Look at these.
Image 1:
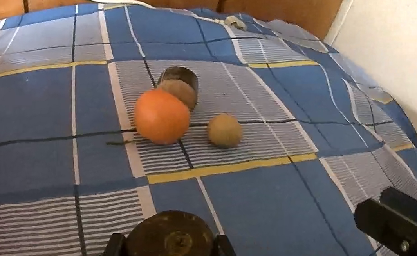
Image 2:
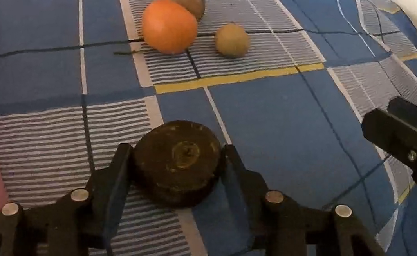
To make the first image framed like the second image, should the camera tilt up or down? down
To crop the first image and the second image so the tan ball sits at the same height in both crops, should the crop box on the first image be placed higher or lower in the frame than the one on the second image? lower
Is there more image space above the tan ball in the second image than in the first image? no
